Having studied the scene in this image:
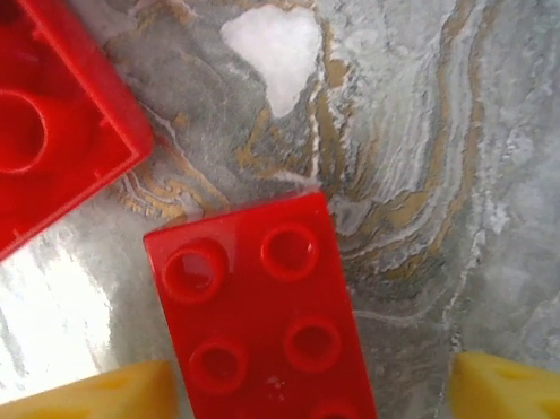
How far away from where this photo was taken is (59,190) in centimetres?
7.8

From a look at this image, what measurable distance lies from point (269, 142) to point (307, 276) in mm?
31

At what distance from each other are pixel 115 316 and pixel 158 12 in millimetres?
64

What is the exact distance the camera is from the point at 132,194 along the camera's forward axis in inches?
3.68

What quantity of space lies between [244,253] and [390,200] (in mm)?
35

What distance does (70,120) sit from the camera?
2.94 inches

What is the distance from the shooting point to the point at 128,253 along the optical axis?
0.095m

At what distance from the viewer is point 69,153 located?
0.075 meters

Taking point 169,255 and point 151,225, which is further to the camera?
point 151,225

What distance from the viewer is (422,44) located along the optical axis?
8.7 cm

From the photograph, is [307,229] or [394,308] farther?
[394,308]

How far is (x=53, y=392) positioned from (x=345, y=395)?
50 mm

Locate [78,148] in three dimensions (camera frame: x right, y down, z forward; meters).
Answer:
(-0.034, -0.010, 0.077)

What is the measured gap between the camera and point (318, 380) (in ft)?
0.250

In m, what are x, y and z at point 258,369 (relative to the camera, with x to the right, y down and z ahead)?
(-0.004, 0.028, 0.076)

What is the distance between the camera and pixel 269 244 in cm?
7.3

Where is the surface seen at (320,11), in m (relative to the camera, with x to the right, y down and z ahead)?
(0.008, -0.040, 0.088)

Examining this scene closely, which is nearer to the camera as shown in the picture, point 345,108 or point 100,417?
point 100,417

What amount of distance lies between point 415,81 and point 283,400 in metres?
0.066

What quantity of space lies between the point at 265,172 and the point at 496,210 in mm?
49

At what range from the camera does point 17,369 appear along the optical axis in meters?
0.099
